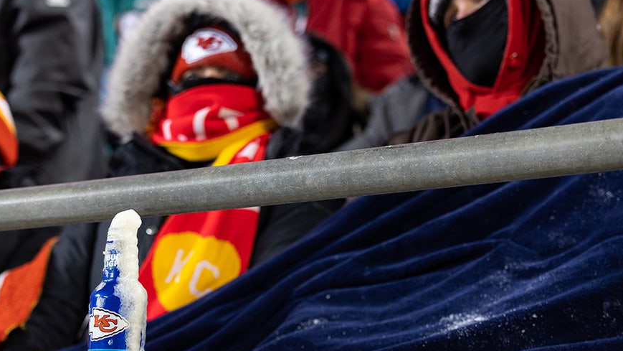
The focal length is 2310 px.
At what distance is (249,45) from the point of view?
25.5 ft

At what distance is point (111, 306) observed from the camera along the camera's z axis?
3541 millimetres

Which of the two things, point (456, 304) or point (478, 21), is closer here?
point (456, 304)

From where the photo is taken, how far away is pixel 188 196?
155 inches

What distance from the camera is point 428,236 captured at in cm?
532

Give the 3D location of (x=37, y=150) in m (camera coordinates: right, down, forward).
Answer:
(-1.18, -0.11, 9.92)

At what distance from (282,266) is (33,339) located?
1.20m

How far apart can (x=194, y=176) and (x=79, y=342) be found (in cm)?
293

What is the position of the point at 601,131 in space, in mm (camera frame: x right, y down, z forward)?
(439, -66, 3504)

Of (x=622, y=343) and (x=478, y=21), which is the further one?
(x=478, y=21)

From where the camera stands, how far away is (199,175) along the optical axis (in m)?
3.95

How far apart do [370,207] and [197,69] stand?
219 cm

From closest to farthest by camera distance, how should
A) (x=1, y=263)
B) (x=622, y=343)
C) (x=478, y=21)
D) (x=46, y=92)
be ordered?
(x=622, y=343) < (x=478, y=21) < (x=1, y=263) < (x=46, y=92)

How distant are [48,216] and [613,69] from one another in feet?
6.23

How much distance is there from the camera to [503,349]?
4447 mm

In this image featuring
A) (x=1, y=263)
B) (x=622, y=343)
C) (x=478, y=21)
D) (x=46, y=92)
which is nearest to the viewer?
(x=622, y=343)

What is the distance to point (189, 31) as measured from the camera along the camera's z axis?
26.6 feet

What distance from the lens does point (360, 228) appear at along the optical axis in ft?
18.2

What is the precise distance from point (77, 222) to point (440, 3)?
2.94m

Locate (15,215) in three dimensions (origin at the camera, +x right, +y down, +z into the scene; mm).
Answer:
(-538, 73, 4191)

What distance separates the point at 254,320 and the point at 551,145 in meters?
1.97

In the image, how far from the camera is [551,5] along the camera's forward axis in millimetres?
6344

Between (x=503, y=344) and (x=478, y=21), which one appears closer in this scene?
(x=503, y=344)
